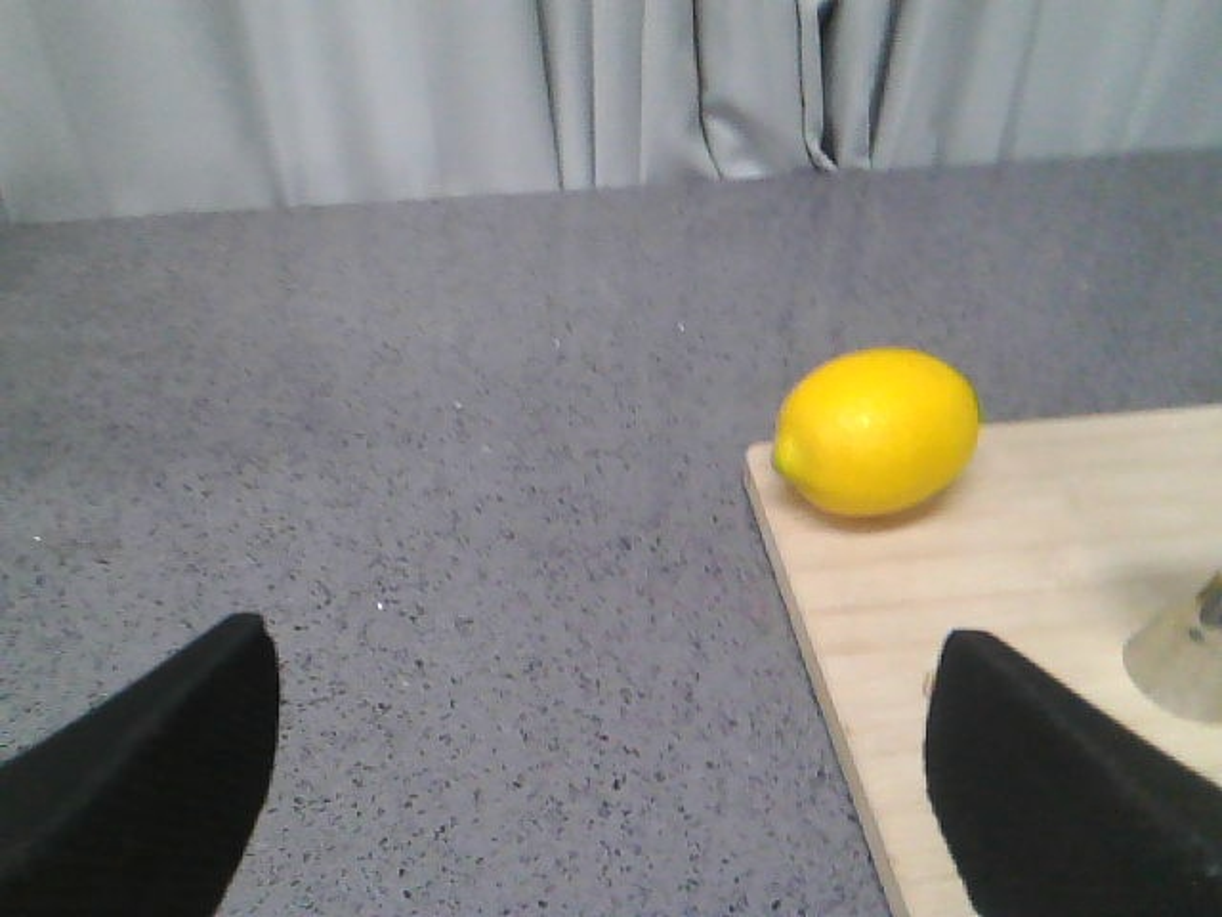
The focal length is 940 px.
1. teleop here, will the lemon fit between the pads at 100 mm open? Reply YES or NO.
YES
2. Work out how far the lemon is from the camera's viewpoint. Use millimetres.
356 mm
